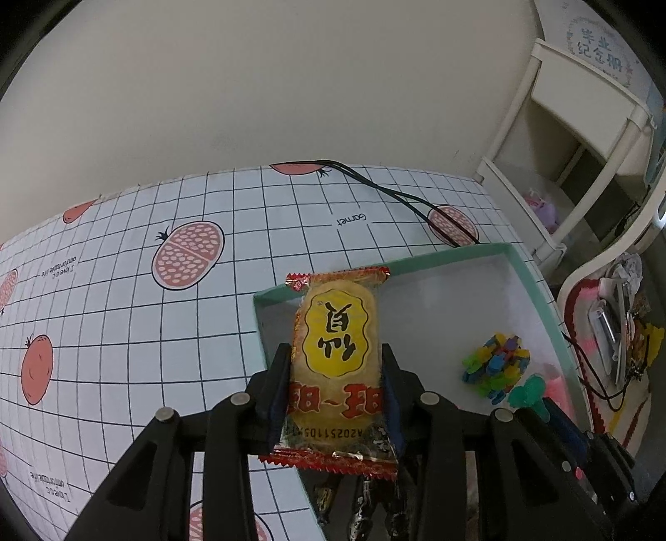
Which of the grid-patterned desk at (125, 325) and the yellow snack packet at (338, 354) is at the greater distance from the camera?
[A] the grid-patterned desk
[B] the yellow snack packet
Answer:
[A] the grid-patterned desk
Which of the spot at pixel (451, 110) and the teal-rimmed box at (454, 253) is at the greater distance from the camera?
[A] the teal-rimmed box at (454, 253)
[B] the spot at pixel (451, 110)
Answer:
[B] the spot at pixel (451, 110)
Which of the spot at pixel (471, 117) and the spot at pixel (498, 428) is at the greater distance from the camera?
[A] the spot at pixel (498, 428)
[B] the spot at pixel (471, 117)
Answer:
[B] the spot at pixel (471, 117)
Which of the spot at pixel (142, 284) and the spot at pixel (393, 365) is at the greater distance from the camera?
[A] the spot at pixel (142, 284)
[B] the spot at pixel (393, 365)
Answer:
[A] the spot at pixel (142, 284)
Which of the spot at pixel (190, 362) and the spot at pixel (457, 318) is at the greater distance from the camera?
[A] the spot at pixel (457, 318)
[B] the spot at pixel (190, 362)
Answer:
[A] the spot at pixel (457, 318)
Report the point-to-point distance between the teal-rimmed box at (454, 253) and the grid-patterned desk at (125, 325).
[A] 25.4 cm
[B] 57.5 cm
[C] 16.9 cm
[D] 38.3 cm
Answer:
[A] 25.4 cm
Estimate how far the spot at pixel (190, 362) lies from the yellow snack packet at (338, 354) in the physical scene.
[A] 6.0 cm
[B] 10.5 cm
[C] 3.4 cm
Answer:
[B] 10.5 cm
